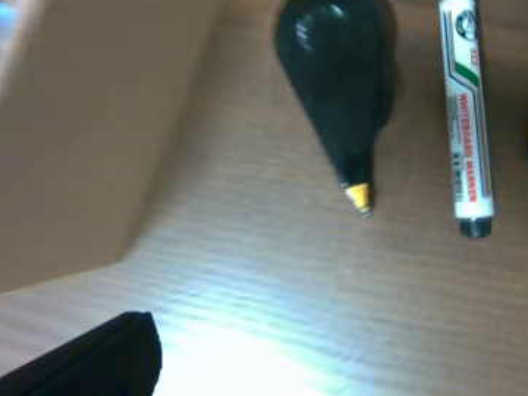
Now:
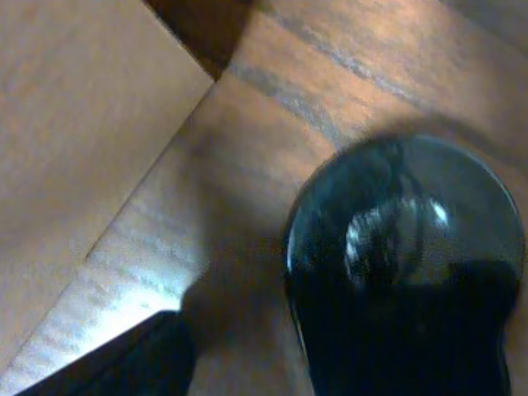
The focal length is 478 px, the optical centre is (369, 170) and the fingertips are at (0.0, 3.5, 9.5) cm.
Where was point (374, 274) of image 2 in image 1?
[314, 42]
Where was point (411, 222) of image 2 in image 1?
[324, 16]
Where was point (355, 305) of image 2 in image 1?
[309, 58]
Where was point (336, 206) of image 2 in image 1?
[288, 17]
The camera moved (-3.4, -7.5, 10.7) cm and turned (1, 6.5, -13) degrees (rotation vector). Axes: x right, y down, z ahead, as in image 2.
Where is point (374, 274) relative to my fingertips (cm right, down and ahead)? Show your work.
In image 1: (314, 42)
Lens distortion: small
Corrected for the turn = (314, 42) rotated by (-1, -6.5, 13) degrees = (289, 34)
Shift in y = 34 - 274 = -240 px
Pixels from centre = 34 - 170 = -136 px
Depth = (focal length · move down - pixels from centre · move ahead) / shift = (478 · (-7.5) - (-136) · 10.7) / (-240) = (-3585 - (-1455.2)) / (-240) = -2129.8 / (-240) = 8.9 cm
Right of the camera = (x - centre x) · depth / focal length = (374 - 369) · 8.9 / 478 = 0.1 cm
Down from the camera = (y - centre y) · depth / focal length = (274 - 170) · 8.9 / 478 = 1.9 cm
From the fingertips = (right, down, depth) - fingertips = (0.1, 1.9, 8.9) - (0.0, 3.5, 9.5) = (0.1, -1.6, -0.6) cm
Is that point where the fingertips would close? maybe
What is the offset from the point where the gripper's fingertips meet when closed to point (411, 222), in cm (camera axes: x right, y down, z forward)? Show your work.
In image 1: (324, 16)
Lens distortion: small
Corrected for the turn = (324, 16) rotated by (-1, -6.5, 13) degrees = (305, 11)
Shift in y = 11 - 222 = -211 px
Pixels from centre = 11 - 170 = -159 px
Depth = (focal length · move down - pixels from centre · move ahead) / shift = (478 · (-7.5) - (-159) · 10.7) / (-211) = (-3585 - (-1701.3)) / (-211) = -1883.7 / (-211) = 8.9 cm
Right of the camera = (x - centre x) · depth / focal length = (411 - 369) · 8.9 / 478 = 0.8 cm
Down from the camera = (y - centre y) · depth / focal length = (222 - 170) · 8.9 / 478 = 1.0 cm
From the fingertips = (right, down, depth) - fingertips = (0.8, 1.0, 8.9) - (0.0, 3.5, 9.5) = (0.8, -2.5, -0.6) cm
Is that point where the fingertips would close? no
